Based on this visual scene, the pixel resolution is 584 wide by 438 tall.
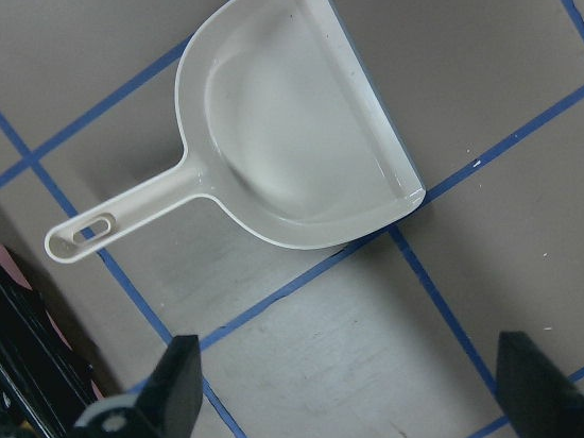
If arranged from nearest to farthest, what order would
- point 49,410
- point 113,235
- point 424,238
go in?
point 113,235, point 49,410, point 424,238

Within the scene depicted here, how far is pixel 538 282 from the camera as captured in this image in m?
0.471

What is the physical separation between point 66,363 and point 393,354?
30.4 centimetres

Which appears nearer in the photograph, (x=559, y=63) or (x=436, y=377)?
(x=559, y=63)

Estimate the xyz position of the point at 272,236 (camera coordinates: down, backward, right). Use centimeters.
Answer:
(1.6, -46.8, -1.8)

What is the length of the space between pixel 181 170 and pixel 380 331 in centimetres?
24.4

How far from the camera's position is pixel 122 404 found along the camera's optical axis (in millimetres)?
106

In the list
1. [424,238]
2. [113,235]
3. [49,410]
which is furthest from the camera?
[424,238]

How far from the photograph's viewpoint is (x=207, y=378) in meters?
0.496

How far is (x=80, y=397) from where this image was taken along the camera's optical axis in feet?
1.485

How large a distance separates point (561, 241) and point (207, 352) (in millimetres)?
358

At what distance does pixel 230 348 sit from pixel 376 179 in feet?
0.709

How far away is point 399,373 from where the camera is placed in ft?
1.606

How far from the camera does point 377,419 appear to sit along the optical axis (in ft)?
1.635

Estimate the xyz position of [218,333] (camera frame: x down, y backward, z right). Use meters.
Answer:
(0.111, -0.487, -0.072)

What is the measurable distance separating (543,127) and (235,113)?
0.282 m

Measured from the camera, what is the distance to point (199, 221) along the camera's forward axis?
470 mm

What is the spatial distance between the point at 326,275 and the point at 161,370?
0.361 metres

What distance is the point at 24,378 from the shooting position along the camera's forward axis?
40.6cm

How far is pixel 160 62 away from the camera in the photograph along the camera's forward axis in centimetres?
44.7

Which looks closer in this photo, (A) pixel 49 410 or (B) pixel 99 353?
(A) pixel 49 410

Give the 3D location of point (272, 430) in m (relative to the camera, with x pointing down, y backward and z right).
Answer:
(0.213, -0.503, -0.020)

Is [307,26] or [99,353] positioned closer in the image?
[307,26]
